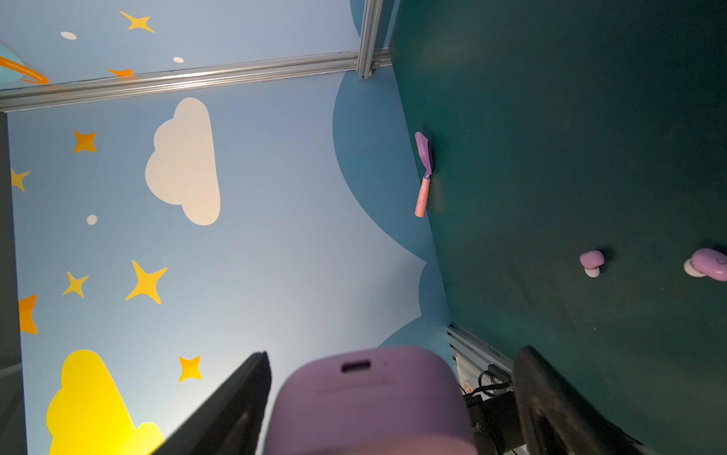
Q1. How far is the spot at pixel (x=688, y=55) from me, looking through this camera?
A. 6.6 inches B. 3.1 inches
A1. A. 6.6 inches

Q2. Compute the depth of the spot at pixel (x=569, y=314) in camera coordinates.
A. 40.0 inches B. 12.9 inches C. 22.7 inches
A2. B. 12.9 inches

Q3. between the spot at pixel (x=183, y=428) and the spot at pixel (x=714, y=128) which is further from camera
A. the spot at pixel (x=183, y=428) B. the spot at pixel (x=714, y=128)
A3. B. the spot at pixel (x=714, y=128)

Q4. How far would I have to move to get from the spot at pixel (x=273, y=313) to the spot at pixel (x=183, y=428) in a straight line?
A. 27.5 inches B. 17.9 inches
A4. A. 27.5 inches

